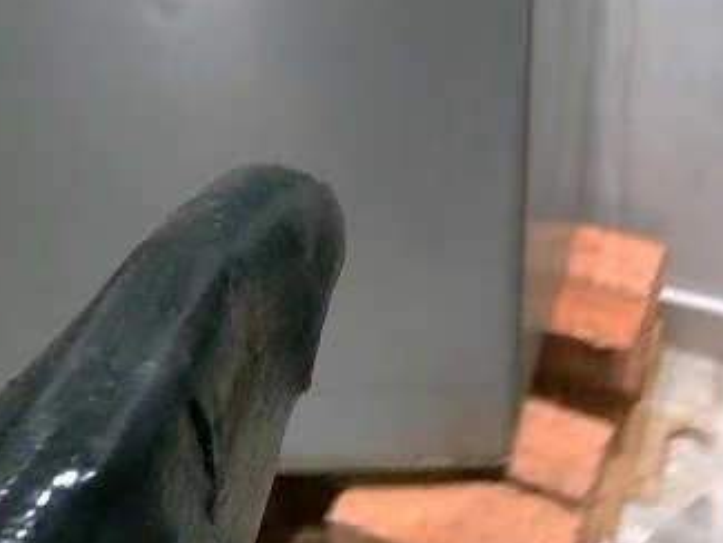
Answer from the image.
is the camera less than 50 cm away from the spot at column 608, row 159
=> No.
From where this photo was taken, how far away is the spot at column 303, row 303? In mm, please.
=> Approximately 94 mm.
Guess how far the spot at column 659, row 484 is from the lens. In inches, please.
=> It's about 38.0 in away.
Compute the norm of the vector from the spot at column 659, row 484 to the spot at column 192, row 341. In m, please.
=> Best guess: 0.982 m.
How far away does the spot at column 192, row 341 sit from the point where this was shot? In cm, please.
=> Somewhere near 6.9 cm.
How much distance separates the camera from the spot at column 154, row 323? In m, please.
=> Looks like 0.069 m.
